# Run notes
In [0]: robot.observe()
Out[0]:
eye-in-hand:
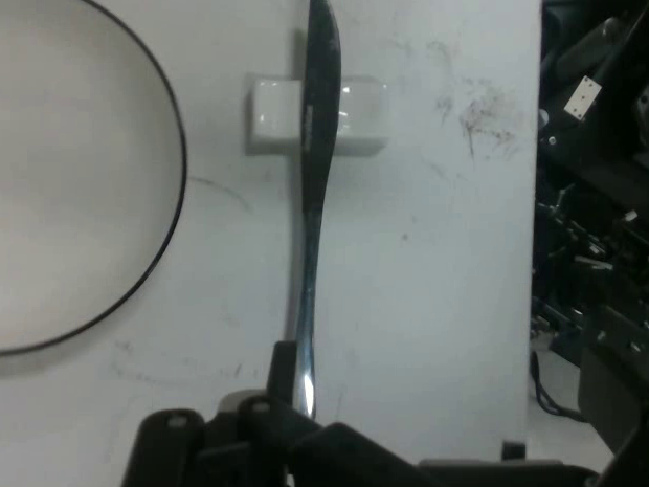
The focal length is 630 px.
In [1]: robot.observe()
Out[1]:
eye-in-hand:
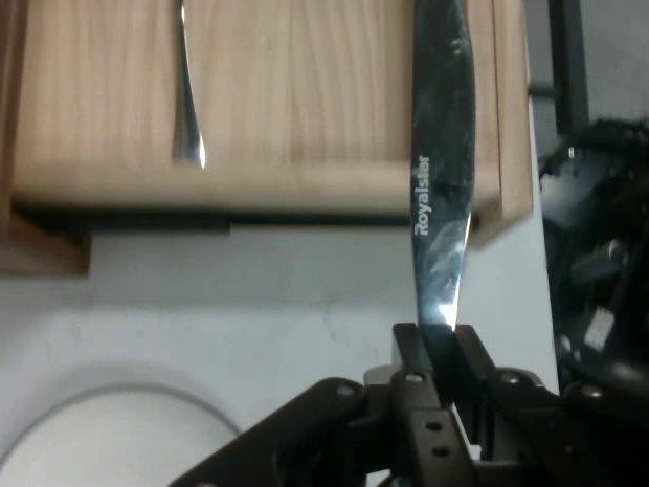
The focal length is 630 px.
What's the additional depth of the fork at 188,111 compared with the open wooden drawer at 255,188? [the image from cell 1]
8.7 cm
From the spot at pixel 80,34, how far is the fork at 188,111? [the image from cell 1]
9.9 cm
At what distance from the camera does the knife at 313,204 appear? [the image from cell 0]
32.5 cm
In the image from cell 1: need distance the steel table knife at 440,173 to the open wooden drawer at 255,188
19.4 cm
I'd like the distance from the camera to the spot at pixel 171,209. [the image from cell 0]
32.2 cm
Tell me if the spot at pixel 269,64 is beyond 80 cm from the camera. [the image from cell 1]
Nope
